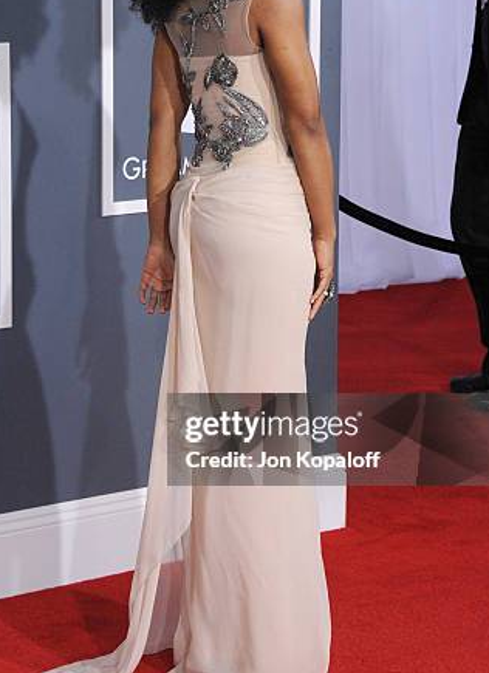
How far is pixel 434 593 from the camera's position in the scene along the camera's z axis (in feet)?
13.4

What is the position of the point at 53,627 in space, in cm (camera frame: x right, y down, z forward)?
(-44, 66, 383)

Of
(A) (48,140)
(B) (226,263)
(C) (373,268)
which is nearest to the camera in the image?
(B) (226,263)

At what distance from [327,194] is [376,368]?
126 inches

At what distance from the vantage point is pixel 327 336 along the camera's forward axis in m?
4.46

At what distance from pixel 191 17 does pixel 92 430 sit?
1263mm

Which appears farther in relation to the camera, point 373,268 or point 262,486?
point 373,268

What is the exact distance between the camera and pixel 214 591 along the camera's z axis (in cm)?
339

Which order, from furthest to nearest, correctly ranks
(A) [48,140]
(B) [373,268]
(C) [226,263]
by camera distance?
(B) [373,268] > (A) [48,140] > (C) [226,263]

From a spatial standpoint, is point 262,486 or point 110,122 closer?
point 262,486

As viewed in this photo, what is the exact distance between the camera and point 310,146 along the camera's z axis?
320cm

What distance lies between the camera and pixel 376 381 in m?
6.22

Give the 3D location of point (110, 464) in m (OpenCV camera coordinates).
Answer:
(-0.33, 0.32, 4.16)

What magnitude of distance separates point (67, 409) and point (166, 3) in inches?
47.4

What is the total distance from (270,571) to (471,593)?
2.97 ft

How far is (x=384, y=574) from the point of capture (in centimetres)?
420

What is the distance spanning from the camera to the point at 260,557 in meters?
3.34

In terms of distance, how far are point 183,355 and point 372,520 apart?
1.47 metres

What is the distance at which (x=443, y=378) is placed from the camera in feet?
20.7

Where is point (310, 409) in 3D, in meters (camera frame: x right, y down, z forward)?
(0.18, 0.19, 4.47)

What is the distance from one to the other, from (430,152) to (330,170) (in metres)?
4.91

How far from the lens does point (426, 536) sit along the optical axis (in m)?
4.52
